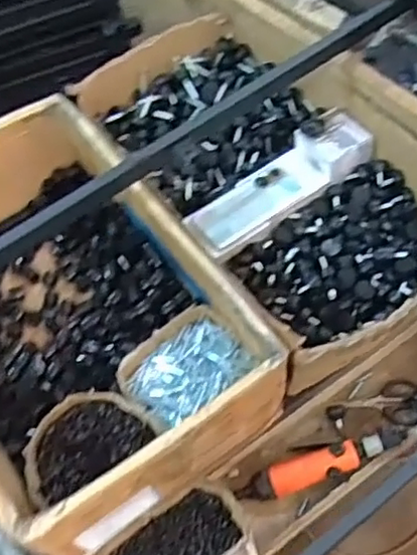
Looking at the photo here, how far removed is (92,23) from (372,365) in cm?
113.6

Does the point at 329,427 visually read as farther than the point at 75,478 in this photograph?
Yes

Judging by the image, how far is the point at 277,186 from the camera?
3.100 feet

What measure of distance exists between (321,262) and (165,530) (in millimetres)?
419

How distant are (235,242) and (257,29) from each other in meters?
0.369

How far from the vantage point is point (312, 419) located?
874 mm

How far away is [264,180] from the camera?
949 mm

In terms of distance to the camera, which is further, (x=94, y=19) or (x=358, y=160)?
(x=94, y=19)

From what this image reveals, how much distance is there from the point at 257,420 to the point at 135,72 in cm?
61.2

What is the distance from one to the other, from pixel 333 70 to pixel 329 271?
298mm

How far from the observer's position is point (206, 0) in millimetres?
1091

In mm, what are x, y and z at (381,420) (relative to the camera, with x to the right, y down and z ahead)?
(243, 202, 855)

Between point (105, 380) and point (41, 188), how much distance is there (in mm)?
349

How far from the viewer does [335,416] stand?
2.808 ft

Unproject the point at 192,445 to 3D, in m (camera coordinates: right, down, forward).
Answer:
(-0.017, 0.186, 0.677)

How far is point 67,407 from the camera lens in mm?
785

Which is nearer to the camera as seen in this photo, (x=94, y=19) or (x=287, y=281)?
(x=287, y=281)

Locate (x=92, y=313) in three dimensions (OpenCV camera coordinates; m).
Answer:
(-0.168, 0.055, 0.929)

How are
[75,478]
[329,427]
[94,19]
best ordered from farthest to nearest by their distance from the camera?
[94,19]
[329,427]
[75,478]

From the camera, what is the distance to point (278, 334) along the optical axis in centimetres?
71.6

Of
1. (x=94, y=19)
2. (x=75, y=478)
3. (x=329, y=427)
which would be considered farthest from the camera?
(x=94, y=19)

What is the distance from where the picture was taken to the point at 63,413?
0.781 m

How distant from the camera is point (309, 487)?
31.54 inches
